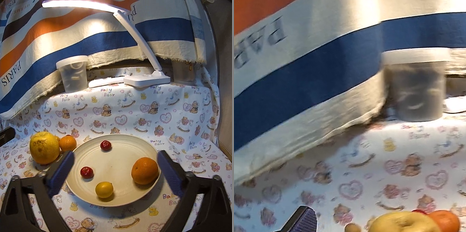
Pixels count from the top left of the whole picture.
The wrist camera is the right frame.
Report the depth value at the spot at column 293, row 146. Use centimeters. Answer: 25.8
depth of the cloth @ column 406, row 158
Use centimeters. Answer: 28.8
How far from the camera would you say the spot at column 362, row 178 is, in centimeters? Answer: 30.1
I wonder if the spot at column 269, row 47 is further away from the camera than the spot at column 239, row 221. Answer: no
Checking: how far is the spot at column 256, row 135 from my camera right now, in centimeters? Answer: 25.9
please estimate depth for the spot at column 382, row 39
Use centimeters. Answer: 28.7
I want to know how far the cloth @ column 406, row 158 is from the spot at column 269, row 47. Use centimeters. Answer: 23.9
What distance is the spot at column 427, row 173 from the camera at, in centimeters? Answer: 29.2
